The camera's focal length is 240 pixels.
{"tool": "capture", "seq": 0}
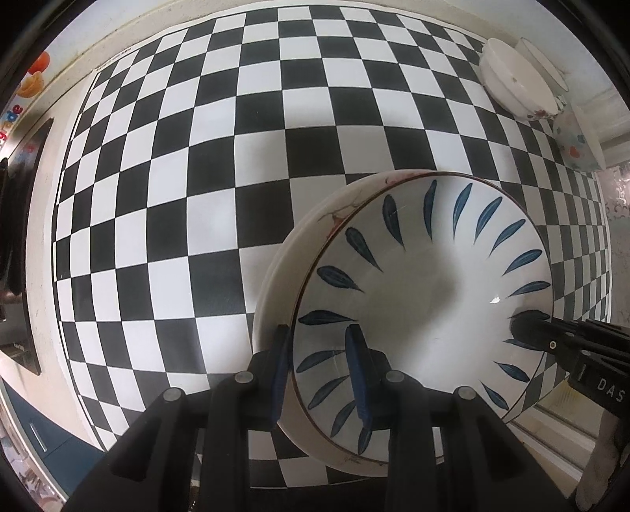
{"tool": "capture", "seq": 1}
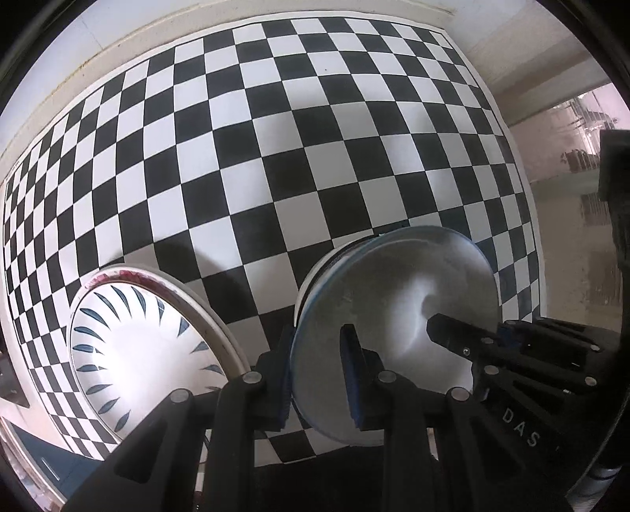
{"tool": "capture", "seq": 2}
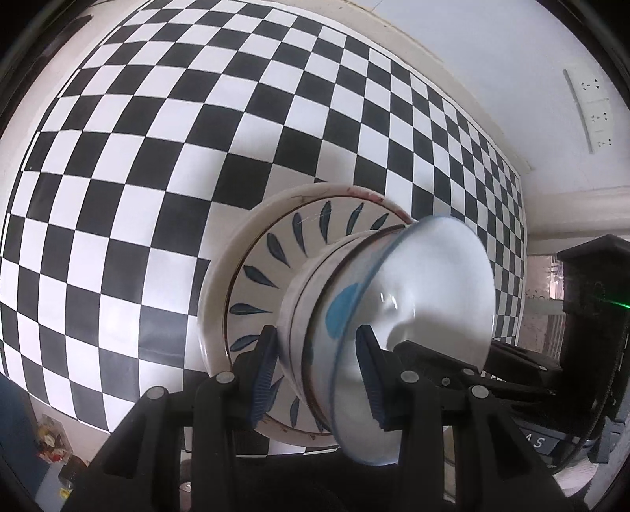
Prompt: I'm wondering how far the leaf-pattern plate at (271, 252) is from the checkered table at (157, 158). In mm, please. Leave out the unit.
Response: 114

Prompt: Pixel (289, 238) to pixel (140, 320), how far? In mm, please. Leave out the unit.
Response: 116

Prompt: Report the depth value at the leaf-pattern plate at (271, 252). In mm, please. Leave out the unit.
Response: 132

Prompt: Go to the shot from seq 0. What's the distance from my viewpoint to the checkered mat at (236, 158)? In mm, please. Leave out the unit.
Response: 150

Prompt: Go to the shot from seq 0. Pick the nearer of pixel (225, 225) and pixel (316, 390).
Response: pixel (316, 390)

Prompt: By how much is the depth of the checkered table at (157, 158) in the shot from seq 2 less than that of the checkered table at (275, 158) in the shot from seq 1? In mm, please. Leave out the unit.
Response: 44

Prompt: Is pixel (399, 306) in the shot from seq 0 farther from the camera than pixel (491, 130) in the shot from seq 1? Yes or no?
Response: no

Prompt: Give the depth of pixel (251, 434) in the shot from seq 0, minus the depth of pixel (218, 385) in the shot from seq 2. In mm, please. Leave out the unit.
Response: 79

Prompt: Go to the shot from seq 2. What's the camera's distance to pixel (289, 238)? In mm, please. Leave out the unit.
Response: 136

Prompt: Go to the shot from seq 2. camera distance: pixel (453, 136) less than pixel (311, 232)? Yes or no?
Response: no

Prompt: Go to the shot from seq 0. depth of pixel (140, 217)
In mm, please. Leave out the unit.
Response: 145

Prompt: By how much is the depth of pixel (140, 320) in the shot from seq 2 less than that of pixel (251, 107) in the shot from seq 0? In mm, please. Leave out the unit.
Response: 24

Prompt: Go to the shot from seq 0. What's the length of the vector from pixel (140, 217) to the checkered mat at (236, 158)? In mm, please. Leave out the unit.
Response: 87

